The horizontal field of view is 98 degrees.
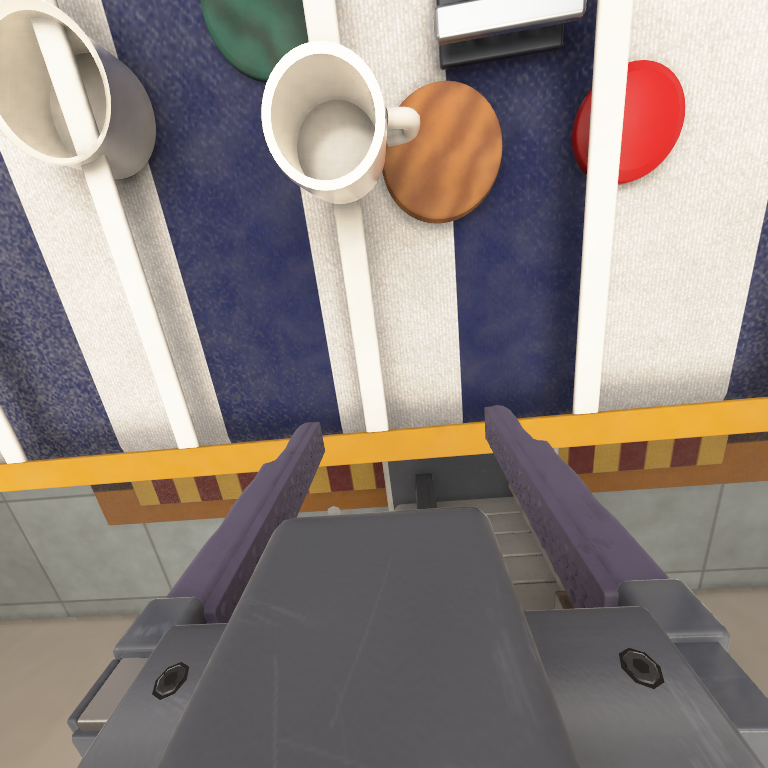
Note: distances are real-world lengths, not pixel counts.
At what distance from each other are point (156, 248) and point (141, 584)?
6.275 ft

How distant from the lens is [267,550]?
0.144 ft

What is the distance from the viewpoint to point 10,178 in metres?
0.33

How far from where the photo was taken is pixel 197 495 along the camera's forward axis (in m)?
1.38

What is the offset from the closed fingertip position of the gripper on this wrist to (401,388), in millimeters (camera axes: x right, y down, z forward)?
(11, -18, 215)

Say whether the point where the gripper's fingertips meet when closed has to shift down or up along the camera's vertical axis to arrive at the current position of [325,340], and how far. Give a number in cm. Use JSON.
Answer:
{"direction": "up", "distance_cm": 7.1}

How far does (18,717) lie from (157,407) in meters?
1.92

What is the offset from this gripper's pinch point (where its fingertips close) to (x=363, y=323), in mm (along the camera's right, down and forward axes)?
(-28, -80, 146)

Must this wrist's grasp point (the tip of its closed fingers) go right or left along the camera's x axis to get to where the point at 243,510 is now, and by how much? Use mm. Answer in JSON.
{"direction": "left", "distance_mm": 53}

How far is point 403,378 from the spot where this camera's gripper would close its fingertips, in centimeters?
21.4

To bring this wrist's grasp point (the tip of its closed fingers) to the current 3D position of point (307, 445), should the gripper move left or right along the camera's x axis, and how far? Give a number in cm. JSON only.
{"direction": "left", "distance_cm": 4.2}

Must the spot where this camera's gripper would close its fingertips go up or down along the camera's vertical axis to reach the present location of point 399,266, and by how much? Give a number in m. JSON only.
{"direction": "up", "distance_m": 0.143}

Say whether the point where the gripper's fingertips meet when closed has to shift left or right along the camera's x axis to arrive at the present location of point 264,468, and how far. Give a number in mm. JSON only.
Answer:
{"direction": "left", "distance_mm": 55}

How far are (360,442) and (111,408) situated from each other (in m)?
0.32

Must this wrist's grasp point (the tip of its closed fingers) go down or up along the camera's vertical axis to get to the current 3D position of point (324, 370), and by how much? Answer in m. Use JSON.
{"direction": "up", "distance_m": 0.038}

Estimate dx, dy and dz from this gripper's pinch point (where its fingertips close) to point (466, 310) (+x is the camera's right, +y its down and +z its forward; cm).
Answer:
(7.8, -10.1, 18.5)

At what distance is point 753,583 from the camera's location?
1429mm

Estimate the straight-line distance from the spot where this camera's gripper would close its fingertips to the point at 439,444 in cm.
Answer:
19.1

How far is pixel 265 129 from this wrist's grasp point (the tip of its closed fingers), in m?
0.21

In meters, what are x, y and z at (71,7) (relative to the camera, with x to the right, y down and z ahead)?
(-0.270, -0.325, 0.287)
